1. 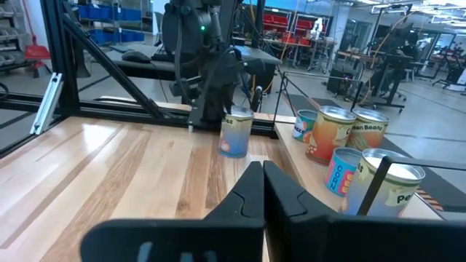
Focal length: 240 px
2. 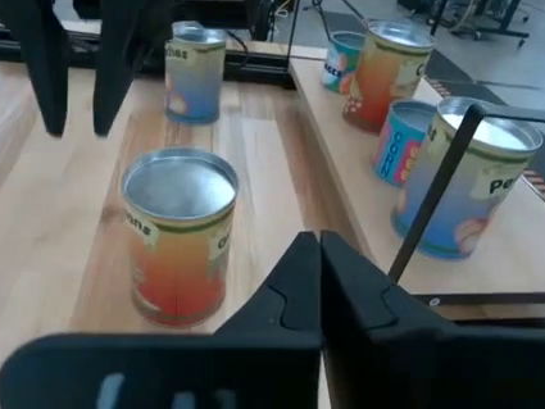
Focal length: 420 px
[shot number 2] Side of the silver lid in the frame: left.
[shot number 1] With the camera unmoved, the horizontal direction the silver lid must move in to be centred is left.
